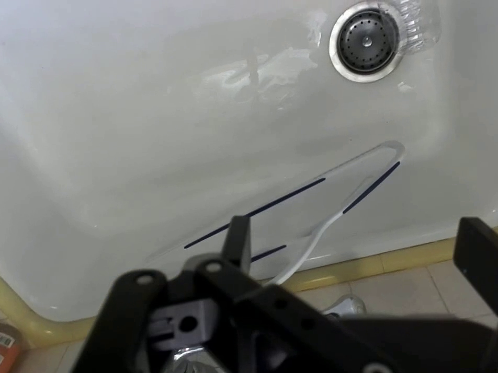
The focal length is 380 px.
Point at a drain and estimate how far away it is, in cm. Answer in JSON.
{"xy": [368, 38], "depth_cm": 54.3}
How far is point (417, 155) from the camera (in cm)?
61.6
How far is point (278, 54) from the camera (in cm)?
54.7
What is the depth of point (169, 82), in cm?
56.1
